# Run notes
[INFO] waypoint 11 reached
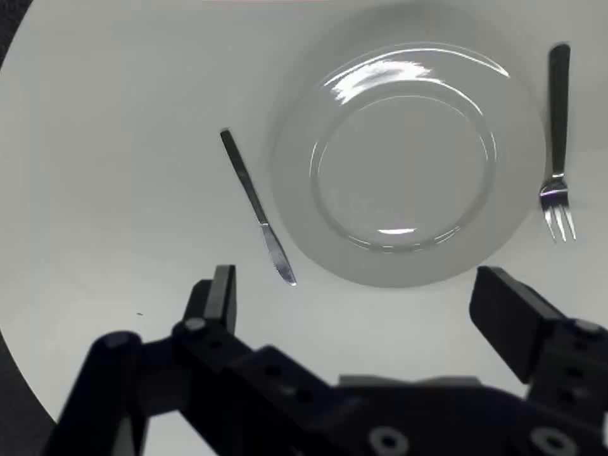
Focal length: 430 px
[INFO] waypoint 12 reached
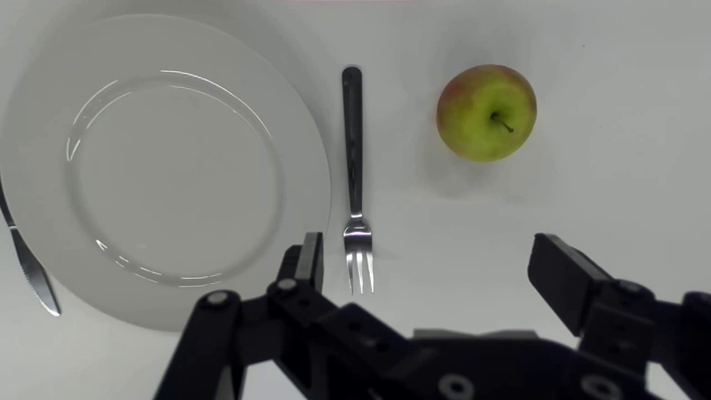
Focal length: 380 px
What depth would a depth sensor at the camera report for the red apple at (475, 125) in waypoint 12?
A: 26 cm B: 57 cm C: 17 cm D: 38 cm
A
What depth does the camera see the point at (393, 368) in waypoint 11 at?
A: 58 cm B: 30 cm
A
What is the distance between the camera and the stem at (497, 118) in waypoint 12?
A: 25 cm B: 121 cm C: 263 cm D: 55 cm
A
